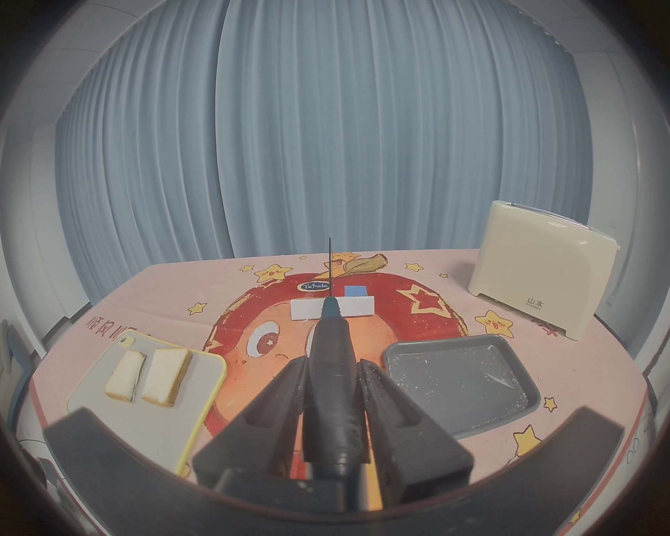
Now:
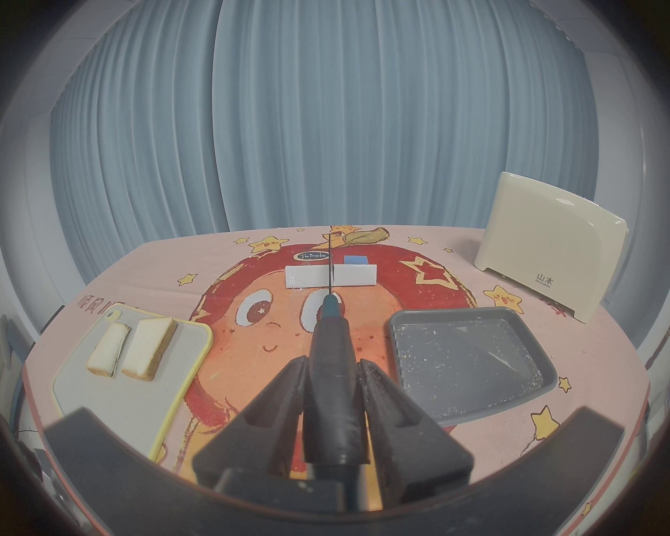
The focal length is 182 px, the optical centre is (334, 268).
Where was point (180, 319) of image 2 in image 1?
[195, 349]
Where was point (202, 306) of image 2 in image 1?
[214, 337]
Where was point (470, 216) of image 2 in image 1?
[468, 233]
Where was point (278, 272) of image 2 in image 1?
[284, 303]
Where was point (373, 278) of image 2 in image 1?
[371, 309]
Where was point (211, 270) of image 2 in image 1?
[220, 300]
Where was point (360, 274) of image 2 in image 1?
[360, 304]
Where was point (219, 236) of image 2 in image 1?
[224, 263]
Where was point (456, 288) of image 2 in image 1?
[449, 316]
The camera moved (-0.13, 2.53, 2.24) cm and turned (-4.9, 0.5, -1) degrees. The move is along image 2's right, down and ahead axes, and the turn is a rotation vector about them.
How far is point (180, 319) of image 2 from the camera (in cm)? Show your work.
Same point in image 1: (195, 349)
Lens distortion: too large to triangulate
Depth by eye: about 17.8 cm
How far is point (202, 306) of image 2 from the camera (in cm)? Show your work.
Same point in image 1: (214, 337)
Lens distortion: too large to triangulate
Depth by eye: about 19.9 cm
